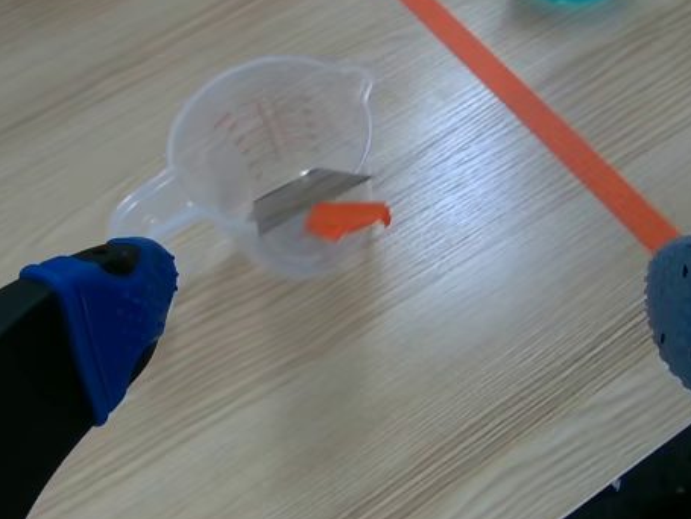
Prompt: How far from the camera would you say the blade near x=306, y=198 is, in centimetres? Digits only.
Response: 34.6

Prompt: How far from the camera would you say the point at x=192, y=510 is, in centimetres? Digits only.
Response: 28.7

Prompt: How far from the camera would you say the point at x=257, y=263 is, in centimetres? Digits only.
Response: 33.7

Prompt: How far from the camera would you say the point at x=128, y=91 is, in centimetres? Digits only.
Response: 40.8

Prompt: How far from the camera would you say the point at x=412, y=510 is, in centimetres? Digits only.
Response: 27.3

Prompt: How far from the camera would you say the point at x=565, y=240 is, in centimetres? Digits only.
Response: 31.6

